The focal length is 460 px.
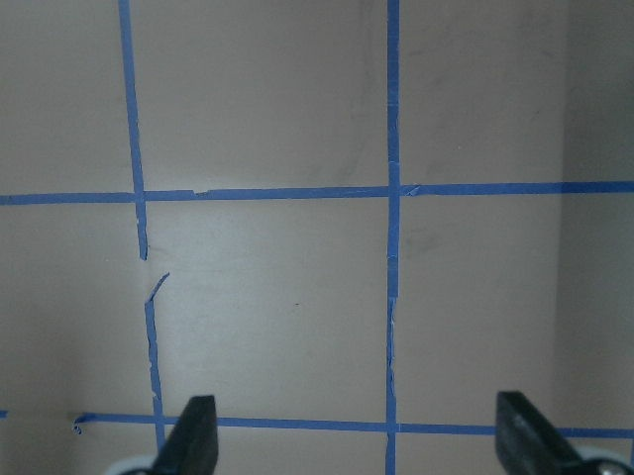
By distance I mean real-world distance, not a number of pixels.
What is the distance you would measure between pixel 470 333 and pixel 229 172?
27.9 cm

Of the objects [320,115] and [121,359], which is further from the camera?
[121,359]

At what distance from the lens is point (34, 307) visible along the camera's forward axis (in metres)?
0.487

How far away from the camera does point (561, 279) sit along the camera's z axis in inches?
16.81

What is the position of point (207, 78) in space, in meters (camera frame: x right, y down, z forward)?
(-0.103, -0.147, 0.425)

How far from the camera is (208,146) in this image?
1.432ft

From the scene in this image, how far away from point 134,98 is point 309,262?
22.8cm

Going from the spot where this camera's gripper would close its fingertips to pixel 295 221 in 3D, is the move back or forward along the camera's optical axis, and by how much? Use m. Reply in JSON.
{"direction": "forward", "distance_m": 0.282}

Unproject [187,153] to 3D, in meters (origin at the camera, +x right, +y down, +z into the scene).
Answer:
(-0.125, -0.080, 0.440)

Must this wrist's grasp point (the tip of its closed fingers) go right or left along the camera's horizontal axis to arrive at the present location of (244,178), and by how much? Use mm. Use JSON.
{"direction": "left", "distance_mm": 83}

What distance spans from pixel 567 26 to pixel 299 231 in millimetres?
291

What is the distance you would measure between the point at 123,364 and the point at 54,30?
0.338m

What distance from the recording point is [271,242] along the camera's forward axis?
448mm

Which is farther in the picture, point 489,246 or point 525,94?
point 489,246

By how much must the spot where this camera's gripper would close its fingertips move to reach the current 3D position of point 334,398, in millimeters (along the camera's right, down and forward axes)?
(4, 107, 312)

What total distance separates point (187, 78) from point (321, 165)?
0.484 ft

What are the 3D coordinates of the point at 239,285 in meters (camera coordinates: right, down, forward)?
(-0.080, 0.048, 0.460)

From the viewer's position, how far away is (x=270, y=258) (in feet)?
1.480

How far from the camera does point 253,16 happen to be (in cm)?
41.0

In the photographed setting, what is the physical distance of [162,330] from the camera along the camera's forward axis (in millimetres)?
477

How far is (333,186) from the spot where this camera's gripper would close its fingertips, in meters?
0.292

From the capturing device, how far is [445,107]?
16.10 inches

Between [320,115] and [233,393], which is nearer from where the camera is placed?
[320,115]

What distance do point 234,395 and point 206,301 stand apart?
0.105 m

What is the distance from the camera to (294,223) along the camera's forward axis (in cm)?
44.2
